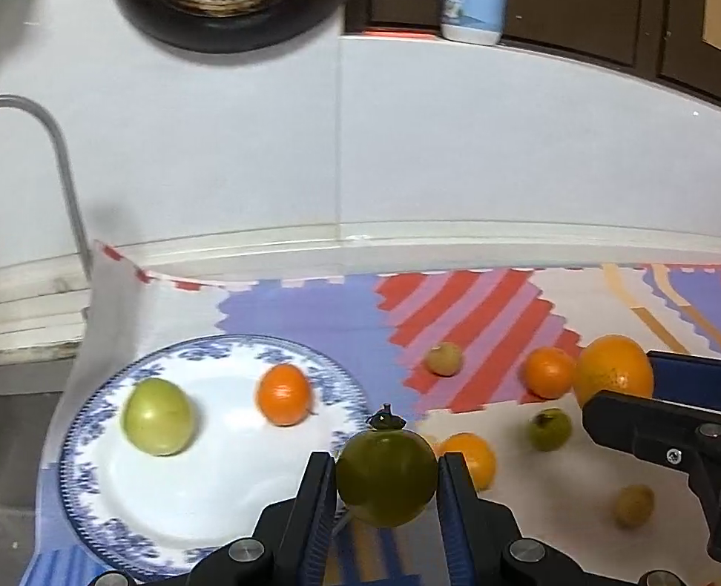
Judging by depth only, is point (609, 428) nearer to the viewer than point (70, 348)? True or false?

True

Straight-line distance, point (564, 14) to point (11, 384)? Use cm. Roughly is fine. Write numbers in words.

Seventy-two centimetres

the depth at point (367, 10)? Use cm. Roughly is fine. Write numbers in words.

Forty-one centimetres

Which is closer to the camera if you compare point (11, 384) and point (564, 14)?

Point (11, 384)

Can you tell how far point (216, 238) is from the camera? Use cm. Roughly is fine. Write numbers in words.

Forty-five centimetres

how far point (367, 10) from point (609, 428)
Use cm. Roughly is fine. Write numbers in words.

Forty-five centimetres

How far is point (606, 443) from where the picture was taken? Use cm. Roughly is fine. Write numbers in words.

Thirteen centimetres

